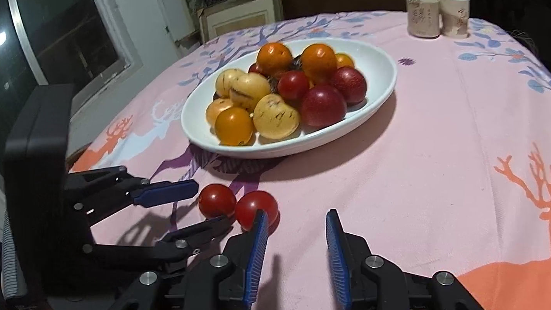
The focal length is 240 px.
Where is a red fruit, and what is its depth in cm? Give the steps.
Position in the image: (324, 108)
Endpoints: (300, 110), (345, 101)
Apparent span = √((345 - 300)² + (110 - 101)²) = 46 px
True span ≈ 4.0 cm
Depth = focal length × true span / apparent span = 240 × 4.0 / 46 = 20.9 cm
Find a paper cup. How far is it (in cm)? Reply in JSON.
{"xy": [453, 5], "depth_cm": 29.9}
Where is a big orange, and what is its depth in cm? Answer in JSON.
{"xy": [318, 57], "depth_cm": 22.4}
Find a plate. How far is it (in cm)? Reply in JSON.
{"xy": [373, 62], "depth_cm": 27.1}
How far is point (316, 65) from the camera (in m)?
0.226
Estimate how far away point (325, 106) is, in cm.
19.7
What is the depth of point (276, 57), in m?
0.270
